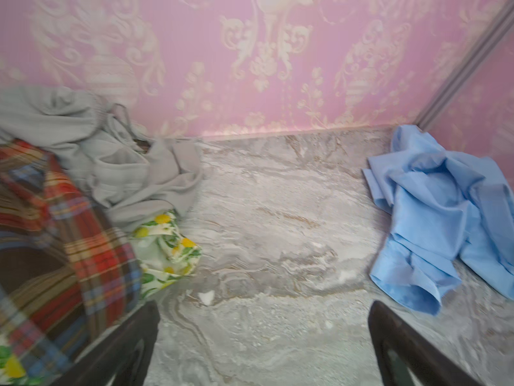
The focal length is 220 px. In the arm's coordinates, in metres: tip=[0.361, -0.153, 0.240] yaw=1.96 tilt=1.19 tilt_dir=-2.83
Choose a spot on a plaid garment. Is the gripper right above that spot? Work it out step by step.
Plaid garment: at (56, 263)
Going straight down, the gripper lands at: (228, 366)
Error right in the image: about -0.178 m
Error up in the image: about 0.067 m
Image right, in the arm's axes = (cos(yaw), sin(yaw)) = (cos(1.96), sin(1.96)) = (-0.379, 0.925)
Image up, in the arm's axes = (-sin(yaw), cos(yaw)) = (-0.925, -0.379)
Move = error right * image right + error up * image up = -0.178 * (-0.379, 0.925) + 0.067 * (-0.925, -0.379) = (0.005, -0.190) m
Goal = tip + move = (0.361, -0.153) + (0.005, -0.190) = (0.366, -0.343) m
Distance to move = sqrt(0.005^2 + (-0.190)^2) = 0.190 m
Lined up (within 0.02 m)? 0.190 >= 0.02, so no
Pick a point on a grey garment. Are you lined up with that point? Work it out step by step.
Grey garment: at (140, 183)
Going straight down, the gripper lands at: (228, 366)
Error right in the image: about -0.150 m
Error up in the image: about 0.193 m
Image right, in the arm's axes = (cos(yaw), sin(yaw)) = (cos(1.96), sin(1.96)) = (-0.379, 0.925)
Image up, in the arm's axes = (-sin(yaw), cos(yaw)) = (-0.925, -0.379)
Move = error right * image right + error up * image up = -0.150 * (-0.379, 0.925) + 0.193 * (-0.925, -0.379) = (-0.122, -0.212) m
Goal = tip + move = (0.361, -0.153) + (-0.122, -0.212) = (0.239, -0.365) m
Distance to move = sqrt((-0.122)^2 + (-0.212)^2) = 0.245 m
Lined up (within 0.02 m)? 0.245 >= 0.02, so no
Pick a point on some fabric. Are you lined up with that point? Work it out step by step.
Fabric: at (168, 254)
Going straight down, the gripper lands at: (228, 366)
Error right in the image: about -0.094 m
Error up in the image: about 0.111 m
Image right, in the arm's axes = (cos(yaw), sin(yaw)) = (cos(1.96), sin(1.96)) = (-0.379, 0.925)
Image up, in the arm's axes = (-sin(yaw), cos(yaw)) = (-0.925, -0.379)
Move = error right * image right + error up * image up = -0.094 * (-0.379, 0.925) + 0.111 * (-0.925, -0.379) = (-0.067, -0.129) m
Goal = tip + move = (0.361, -0.153) + (-0.067, -0.129) = (0.294, -0.282) m
Distance to move = sqrt((-0.067)^2 + (-0.129)^2) = 0.145 m
Lined up (within 0.02 m)? 0.145 >= 0.02, so no
